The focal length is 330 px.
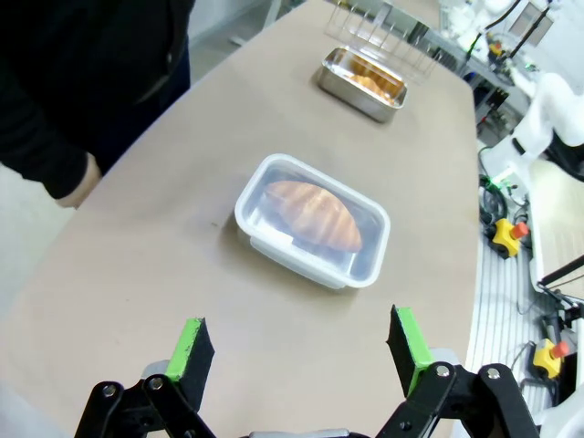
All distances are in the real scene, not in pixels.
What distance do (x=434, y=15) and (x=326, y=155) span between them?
78.16 inches

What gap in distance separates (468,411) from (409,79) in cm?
87.1

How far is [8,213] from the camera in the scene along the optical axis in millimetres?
1127

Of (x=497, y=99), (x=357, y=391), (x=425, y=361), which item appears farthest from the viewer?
(x=497, y=99)

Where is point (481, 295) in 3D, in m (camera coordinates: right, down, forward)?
(0.451, 0.170, 0.688)

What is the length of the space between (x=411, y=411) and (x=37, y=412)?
1.269 ft

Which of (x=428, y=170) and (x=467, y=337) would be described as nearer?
(x=467, y=337)

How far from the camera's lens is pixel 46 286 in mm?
313

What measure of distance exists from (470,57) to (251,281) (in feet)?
6.268

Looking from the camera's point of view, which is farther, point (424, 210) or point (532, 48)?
point (532, 48)

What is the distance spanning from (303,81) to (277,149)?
0.685 ft

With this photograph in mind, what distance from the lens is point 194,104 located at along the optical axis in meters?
0.516

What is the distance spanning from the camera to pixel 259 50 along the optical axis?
646 millimetres

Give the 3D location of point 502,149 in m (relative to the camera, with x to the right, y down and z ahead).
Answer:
(0.632, -0.224, 0.838)

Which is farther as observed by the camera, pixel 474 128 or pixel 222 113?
pixel 474 128

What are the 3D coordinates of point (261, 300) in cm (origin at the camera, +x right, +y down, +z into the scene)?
(-3.7, 9.3, 39.3)

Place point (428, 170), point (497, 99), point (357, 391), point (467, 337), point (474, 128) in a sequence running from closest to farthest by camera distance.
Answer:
point (357, 391)
point (467, 337)
point (428, 170)
point (474, 128)
point (497, 99)

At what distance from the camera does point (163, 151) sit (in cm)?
45.3

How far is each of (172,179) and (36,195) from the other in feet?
4.227

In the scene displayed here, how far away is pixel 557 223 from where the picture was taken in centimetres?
88.6

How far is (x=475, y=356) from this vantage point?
23.70 inches

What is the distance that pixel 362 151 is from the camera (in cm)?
57.9

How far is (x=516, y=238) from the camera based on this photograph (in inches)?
28.76
